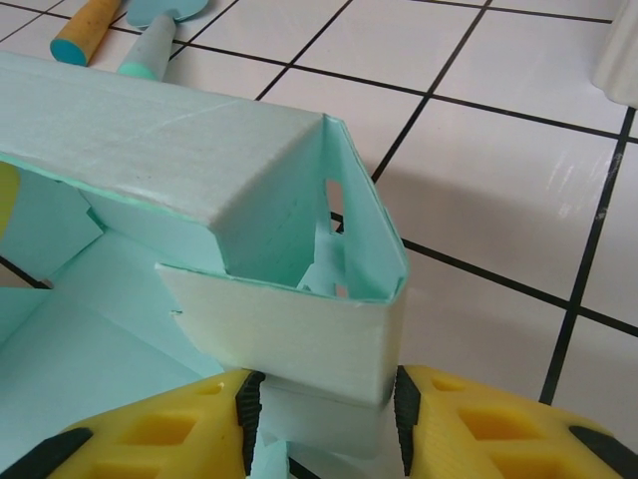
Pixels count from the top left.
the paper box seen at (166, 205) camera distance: 6.9 cm
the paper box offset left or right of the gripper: 2.9 cm to the left
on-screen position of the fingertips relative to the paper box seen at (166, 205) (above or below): below
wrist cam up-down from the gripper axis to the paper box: 4.8 cm up
